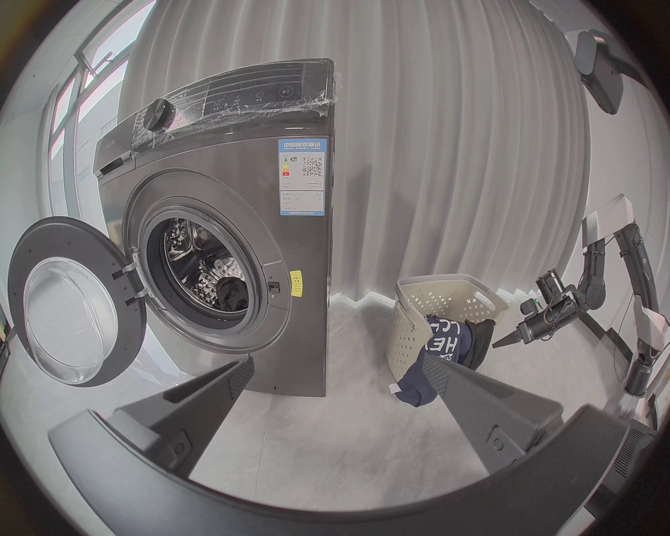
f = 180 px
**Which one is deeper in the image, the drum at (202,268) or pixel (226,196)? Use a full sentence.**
Comparing pixel (226,196) with the drum at (202,268), the object at greater depth is the drum at (202,268).

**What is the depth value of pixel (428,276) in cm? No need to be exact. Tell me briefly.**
Pixel (428,276) sits 62 cm from the camera.

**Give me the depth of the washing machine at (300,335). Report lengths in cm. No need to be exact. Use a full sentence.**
Measured from the camera, the washing machine at (300,335) is 38 cm away.

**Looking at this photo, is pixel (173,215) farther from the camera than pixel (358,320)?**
No

